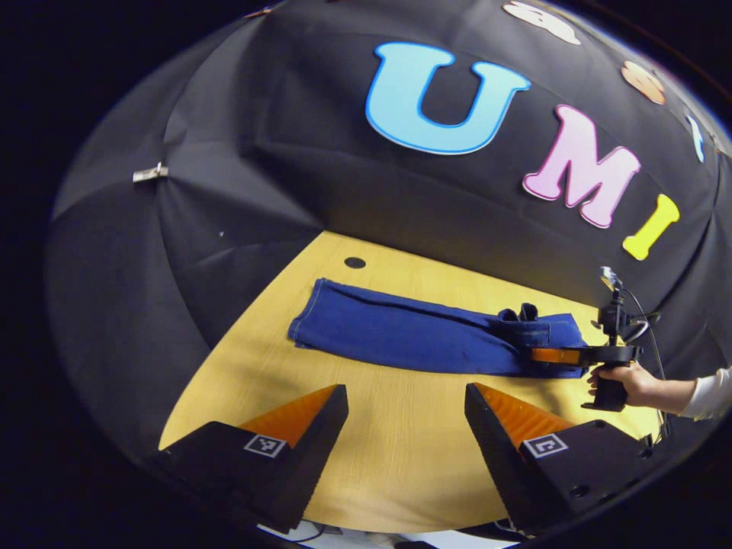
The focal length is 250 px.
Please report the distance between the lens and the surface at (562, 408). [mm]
about 300 mm

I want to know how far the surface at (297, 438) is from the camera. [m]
about 0.084 m

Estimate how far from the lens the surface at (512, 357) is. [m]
about 0.403 m

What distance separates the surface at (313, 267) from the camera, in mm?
about 561 mm

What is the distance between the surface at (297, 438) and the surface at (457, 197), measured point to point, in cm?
about 57.7 cm

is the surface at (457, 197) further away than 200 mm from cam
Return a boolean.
true

